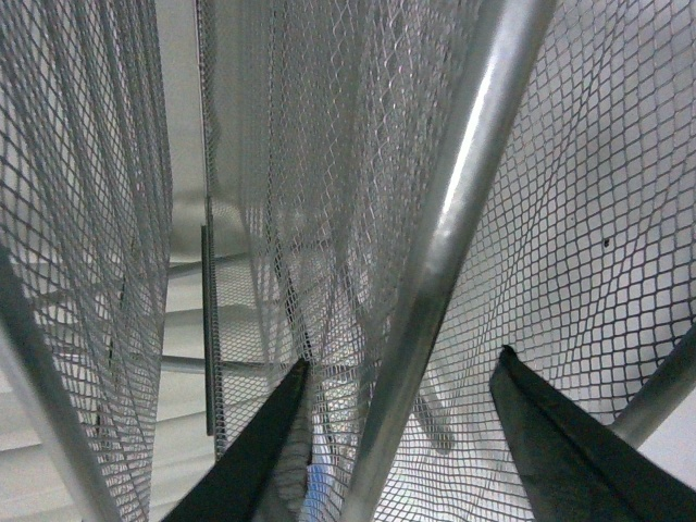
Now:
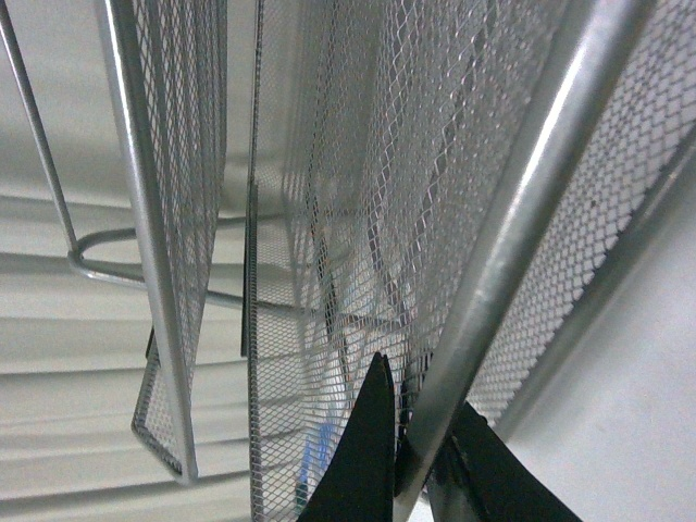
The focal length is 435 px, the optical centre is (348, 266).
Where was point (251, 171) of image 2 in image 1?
[208, 209]
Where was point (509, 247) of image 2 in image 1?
moved
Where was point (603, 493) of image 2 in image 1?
out of view
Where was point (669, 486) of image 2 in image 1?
out of view
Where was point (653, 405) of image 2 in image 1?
out of view
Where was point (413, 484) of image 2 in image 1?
on the gripper
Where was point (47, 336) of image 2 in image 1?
out of view
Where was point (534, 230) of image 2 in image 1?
on the gripper
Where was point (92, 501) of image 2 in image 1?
out of view
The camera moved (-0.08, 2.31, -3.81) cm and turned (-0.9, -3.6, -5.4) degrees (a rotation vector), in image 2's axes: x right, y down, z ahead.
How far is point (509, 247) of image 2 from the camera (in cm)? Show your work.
Match in image 1: it moved, so can't triangulate
Depth ≈ 6.0 cm
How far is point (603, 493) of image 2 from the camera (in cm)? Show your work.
Match in image 1: out of view, so can't triangulate
Depth ≈ 16.4 cm
